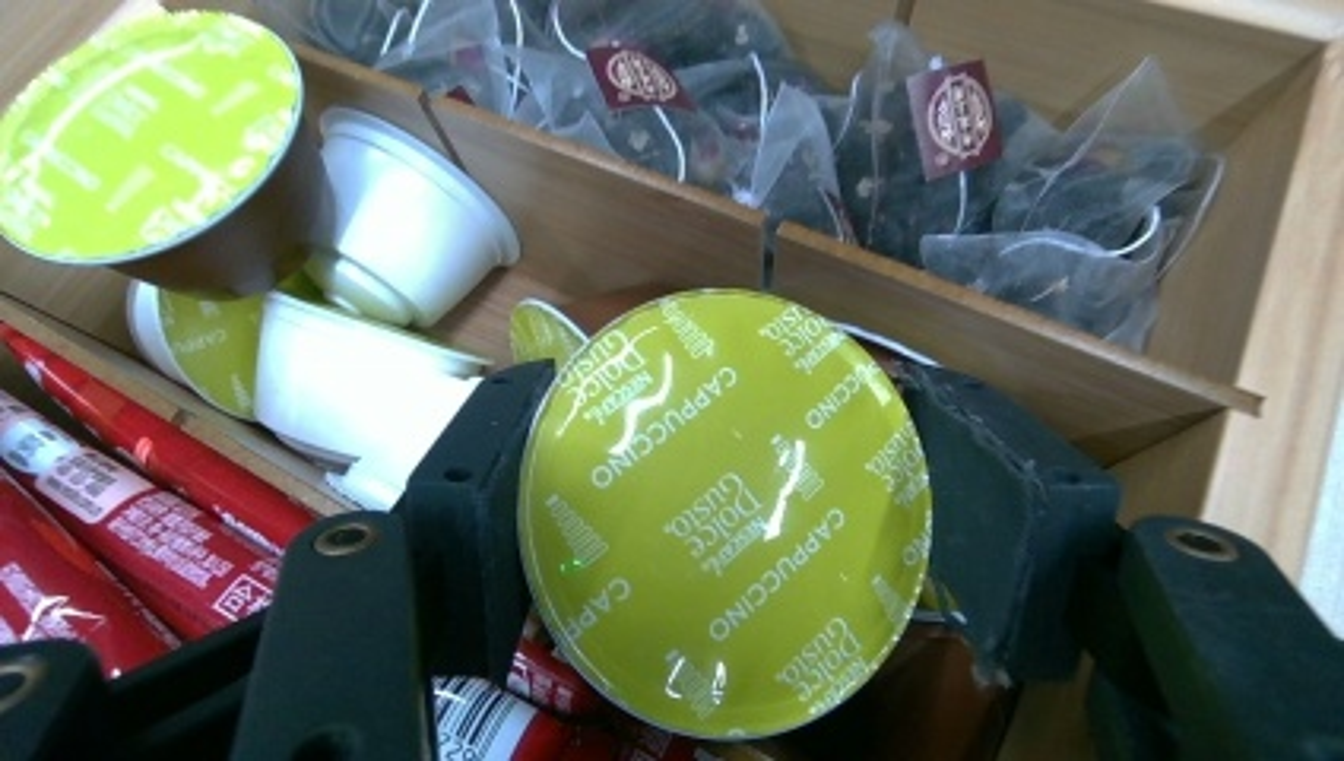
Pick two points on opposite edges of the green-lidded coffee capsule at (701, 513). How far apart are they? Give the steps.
Actual size ~ 4.5 cm
Edges: (518, 513), (930, 513)
Apparent size = 930 - 518 = 412 px
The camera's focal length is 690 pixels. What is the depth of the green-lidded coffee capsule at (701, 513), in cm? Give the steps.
Distance from the camera = focal length * actual size / apparent size = 690 * 4.5 / 412 = 7.5 cm
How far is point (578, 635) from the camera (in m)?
0.066
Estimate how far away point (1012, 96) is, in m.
0.142
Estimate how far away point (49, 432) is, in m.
0.117
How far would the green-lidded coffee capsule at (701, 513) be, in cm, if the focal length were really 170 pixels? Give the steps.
Distance from the camera = focal length * actual size / apparent size = 170 * 4.5 / 412 = 1.9 cm
